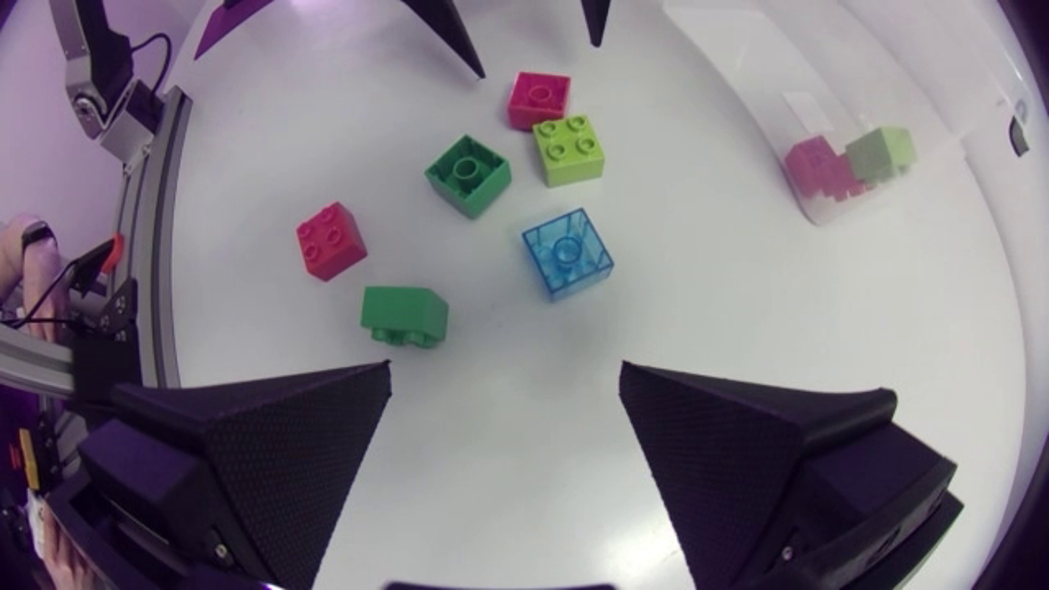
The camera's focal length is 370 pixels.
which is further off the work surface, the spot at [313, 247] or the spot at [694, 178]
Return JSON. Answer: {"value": "spot at [313, 247]"}
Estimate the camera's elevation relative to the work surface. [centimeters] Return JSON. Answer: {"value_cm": 17.9}
